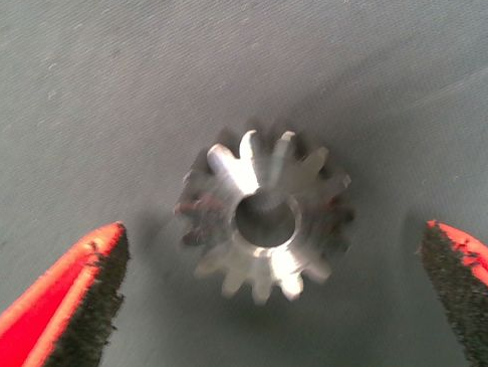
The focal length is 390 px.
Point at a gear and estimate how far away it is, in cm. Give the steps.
Pixel: (266, 215)
Endpoints: (175, 212), (342, 221)
Size in the image = sqrt((342 - 175)^2 + (221 - 212)^2) = 167 px
Real size ≈ 4.2 cm
Depth = focal length * real size / size in the image = 390 * 4.2 / 167 = 9.8 cm
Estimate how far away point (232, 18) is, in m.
0.105
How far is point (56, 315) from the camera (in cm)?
6.5
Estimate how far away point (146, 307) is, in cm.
12.3
